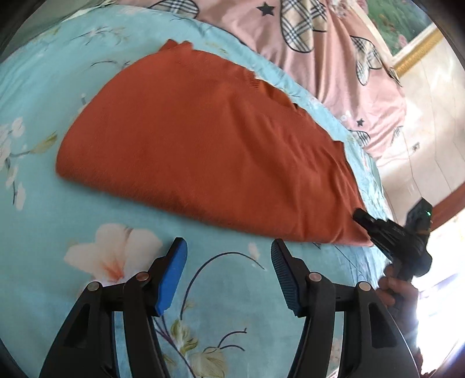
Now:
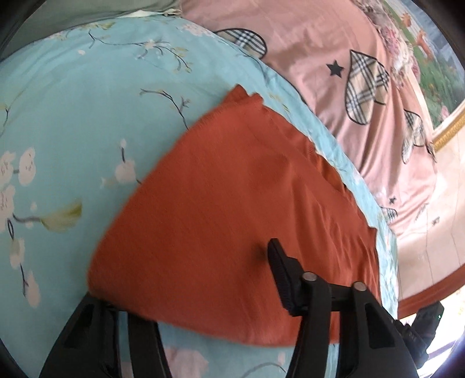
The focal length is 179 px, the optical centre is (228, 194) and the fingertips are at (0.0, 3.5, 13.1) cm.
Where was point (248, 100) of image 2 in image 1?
[177, 46]
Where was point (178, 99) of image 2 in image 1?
[121, 61]
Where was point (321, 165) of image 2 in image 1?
[264, 87]
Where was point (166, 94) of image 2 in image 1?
[111, 60]
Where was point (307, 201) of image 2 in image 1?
[248, 112]
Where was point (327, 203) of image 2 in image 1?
[275, 116]
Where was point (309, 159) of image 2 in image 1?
[250, 83]
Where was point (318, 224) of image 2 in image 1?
[265, 129]
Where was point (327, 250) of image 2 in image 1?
[279, 150]
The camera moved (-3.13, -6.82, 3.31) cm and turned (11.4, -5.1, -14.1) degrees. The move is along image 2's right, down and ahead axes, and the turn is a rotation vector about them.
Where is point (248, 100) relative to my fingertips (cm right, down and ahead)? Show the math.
Same point in image 1: (177, 46)
Lens distortion: too large to triangulate
Depth: about 21.2 cm
Right of the camera: about 2.7 cm
Down from the camera: about -12.3 cm
From the fingertips = (right, down, depth) - fingertips = (2.7, -12.3, 21.2) - (0.0, 3.5, 13.1) = (2.7, -15.8, 8.1) cm
Between the fingers? no
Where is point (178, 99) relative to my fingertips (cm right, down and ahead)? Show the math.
Same point in image 1: (121, 61)
Lens distortion: too large to triangulate
Depth: about 17.1 cm
Right of the camera: about -5.5 cm
Down from the camera: about -10.4 cm
From the fingertips = (right, down, depth) - fingertips = (-5.5, -10.4, 17.1) - (0.0, 3.5, 13.1) = (-5.5, -13.9, 4.0) cm
Between the fingers? no
